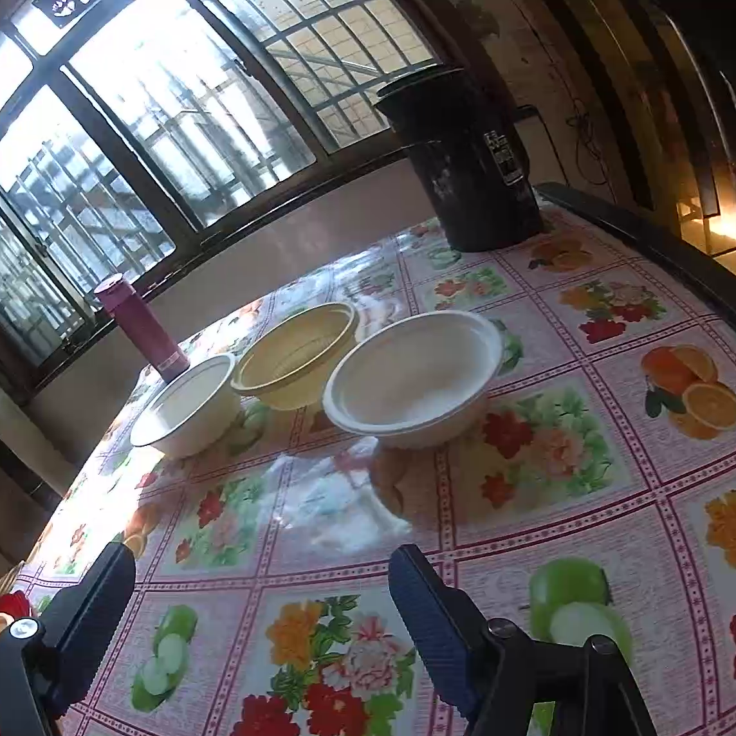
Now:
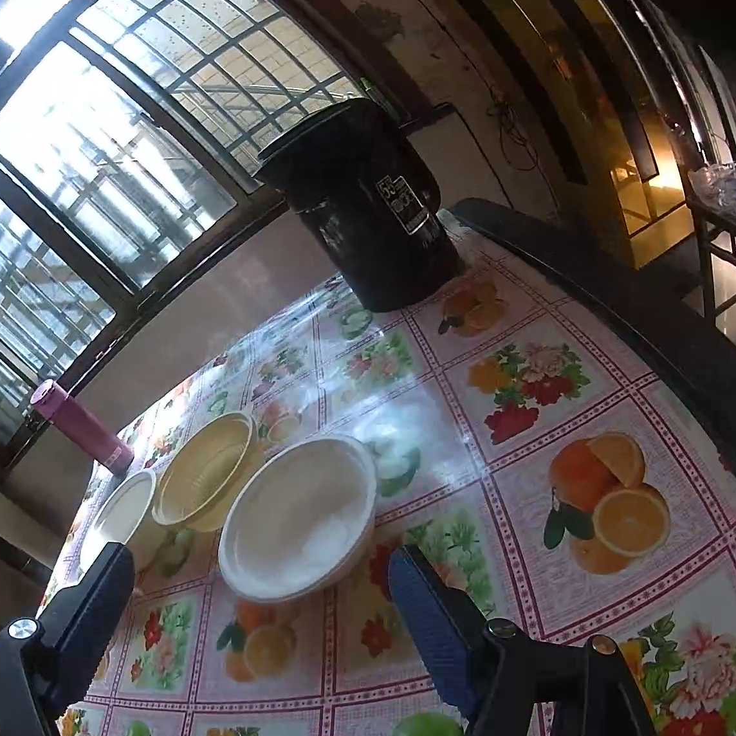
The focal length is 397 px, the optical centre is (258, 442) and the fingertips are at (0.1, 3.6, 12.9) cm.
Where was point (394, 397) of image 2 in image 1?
[490, 307]
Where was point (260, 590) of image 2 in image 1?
[376, 429]
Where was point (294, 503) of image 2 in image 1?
[408, 365]
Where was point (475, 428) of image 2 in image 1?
[571, 332]
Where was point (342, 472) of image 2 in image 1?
[462, 341]
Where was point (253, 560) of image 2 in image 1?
[362, 410]
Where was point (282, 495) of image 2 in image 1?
[394, 359]
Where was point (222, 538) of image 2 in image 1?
[327, 392]
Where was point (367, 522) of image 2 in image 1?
[486, 384]
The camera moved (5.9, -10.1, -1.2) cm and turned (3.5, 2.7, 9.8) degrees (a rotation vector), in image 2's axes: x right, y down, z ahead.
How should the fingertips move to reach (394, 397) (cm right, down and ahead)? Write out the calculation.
Match in image 1: (490, 307)
Lens distortion: too large to triangulate
Depth by eye ~ 34.1 cm
Right of the camera ~ 12.2 cm
Down from the camera ~ -4.0 cm
From the fingertips = (right, down, depth) - fingertips = (12.2, -4.0, 34.1) - (0.1, 3.6, 12.9) = (12.1, -7.6, 21.2) cm
Is that point where the fingertips would close? no
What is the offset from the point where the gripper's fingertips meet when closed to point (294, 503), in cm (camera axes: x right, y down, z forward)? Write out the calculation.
Match in image 1: (408, 365)
Lens distortion: small
With the camera's turn undone = (408, 365) rotated by (-3.5, -2.7, -9.8) degrees = (373, 369)
Parallax in y = 369 - 503 = -134 px
Pixels from centre = 369 - 442 = -73 px
Depth = (focal length * move down - pixels from centre * move ahead) / parallax = (397 * (-10.1) - (-73) * (-1.2)) / (-134) = (-4009.7 - 87.6) / (-134) = -4097.3 / (-134) = 30.6 cm
Right of the camera = (x - centre x) * depth / focal length = (294 - 258) * 30.6 / 397 = 2.8 cm
Down from the camera = (y - centre y) * depth / focal length = (503 - 442) * 30.6 / 397 = 4.7 cm
From the fingertips = (right, down, depth) - fingertips = (2.8, 4.7, 30.6) - (0.1, 3.6, 12.9) = (2.7, 1.1, 17.7) cm
Is that point where the fingertips would close? no
